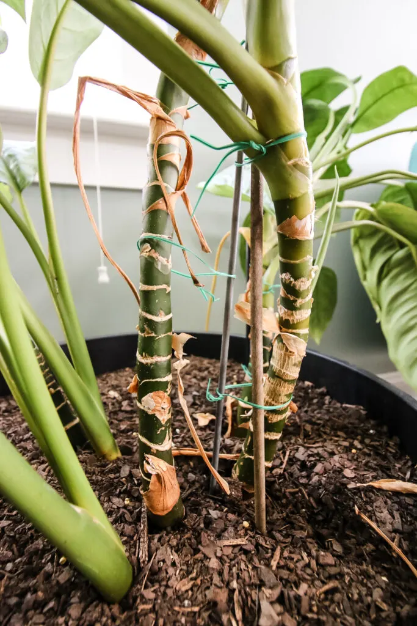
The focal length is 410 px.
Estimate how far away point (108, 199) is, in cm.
77.9
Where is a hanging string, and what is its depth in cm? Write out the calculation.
Position in the image: (99, 204)
Endpoints: (94, 115), (104, 283)
Size in pixels = √((104 − 94)² + (283 − 115)²) = 168 px
True size ≈ 28.6 cm
Depth = focal length × true size ÷ size in pixels = 410 × 28.6 ÷ 168 = 69.8 cm
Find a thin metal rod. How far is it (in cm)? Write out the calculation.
Position in the image: (229, 311)
Endpoints: (213, 493), (244, 101)
Size in pixels = √((244 − 213)² + (493 − 101)²) = 393 px
True size ≈ 36.1 cm
Depth = focal length × true size ÷ size in pixels = 410 × 36.1 ÷ 393 = 37.7 cm
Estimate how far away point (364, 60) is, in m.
0.856
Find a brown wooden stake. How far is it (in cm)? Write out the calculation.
Position in the image: (258, 343)
Endpoints: (253, 165), (263, 533)
Size in pixels = √((263 − 253)² + (533 − 165)²) = 368 px
True size ≈ 30.3 cm
Depth = focal length × true size ÷ size in pixels = 410 × 30.3 ÷ 368 = 33.8 cm
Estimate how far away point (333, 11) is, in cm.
79.8
